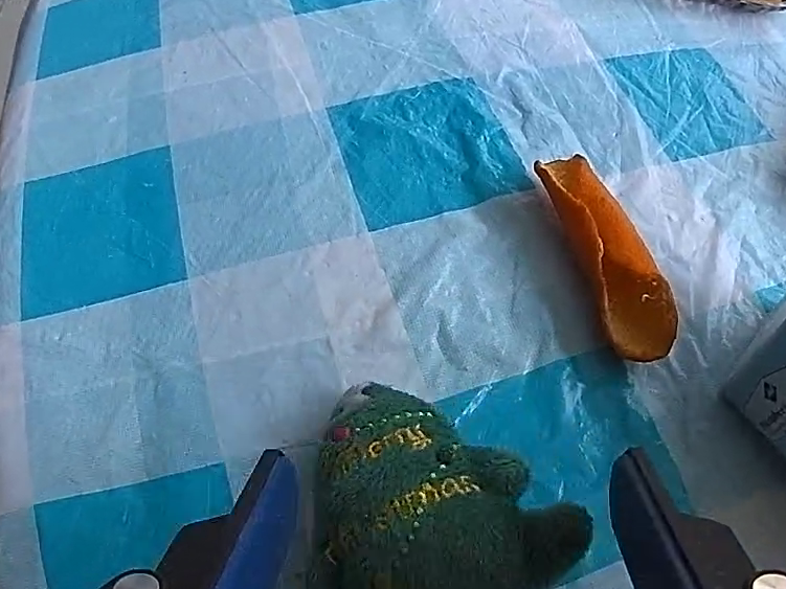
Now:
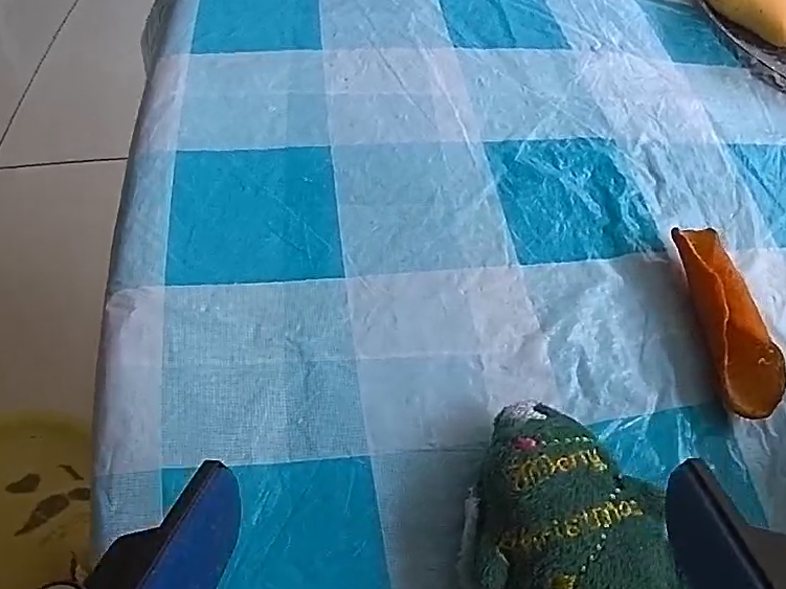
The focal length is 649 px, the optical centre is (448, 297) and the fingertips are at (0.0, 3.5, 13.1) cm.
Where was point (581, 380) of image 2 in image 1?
[443, 346]
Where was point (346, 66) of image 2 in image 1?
[185, 58]
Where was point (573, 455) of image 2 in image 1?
[386, 437]
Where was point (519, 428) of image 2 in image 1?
[343, 415]
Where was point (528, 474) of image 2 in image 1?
[338, 466]
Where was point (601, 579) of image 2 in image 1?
[415, 573]
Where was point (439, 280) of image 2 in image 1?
[282, 265]
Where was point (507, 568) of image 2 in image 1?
[335, 569]
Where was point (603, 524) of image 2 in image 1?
[416, 510]
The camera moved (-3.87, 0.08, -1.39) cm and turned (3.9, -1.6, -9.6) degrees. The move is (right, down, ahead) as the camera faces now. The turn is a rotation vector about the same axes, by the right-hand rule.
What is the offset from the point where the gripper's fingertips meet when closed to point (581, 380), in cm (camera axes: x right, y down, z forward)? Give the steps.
Same point in image 1: (443, 346)
Lens distortion: small
With the camera's turn undone = (443, 346) rotated by (-3.9, 1.6, 9.6) degrees = (449, 391)
Parallax in x = 449 − 581 = -132 px
Pixels from centre = 449 − 448 = 1 px
Depth = (focal length × move right − pixels from centre × move ahead) ÷ parallax = (649 × (-3.87) − 1 × (-1.39)) ÷ (-132) = (-2511.63 − (-1.39)) ÷ (-132) = -2510.24 ÷ (-132) = 19.0 cm
Right of the camera = (x − centre x) × depth ÷ focal length = (581 − 448) × 19.0 ÷ 649 = 3.9 cm
Down from the camera = (y − centre y) × depth ÷ focal length = (380 − 297) × 19.0 ÷ 649 = 2.4 cm
Offset = (right, down, depth) − fingertips = (3.9, 2.4, 19.0) − (0.0, 3.5, 13.1) = (3.9, -1.1, 5.9) cm
Between the fingers? no
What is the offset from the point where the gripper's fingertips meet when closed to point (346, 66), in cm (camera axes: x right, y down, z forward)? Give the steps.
Same point in image 1: (185, 58)
Lens distortion: too large to triangulate
Depth by eye ≈ 24.7 cm
Right of the camera ≈ -4.1 cm
Down from the camera ≈ -9.3 cm
Offset = (right, down, depth) − fingertips = (-4.1, -9.3, 24.7) − (0.0, 3.5, 13.1) = (-4.1, -12.8, 11.6) cm
Between the fingers? no
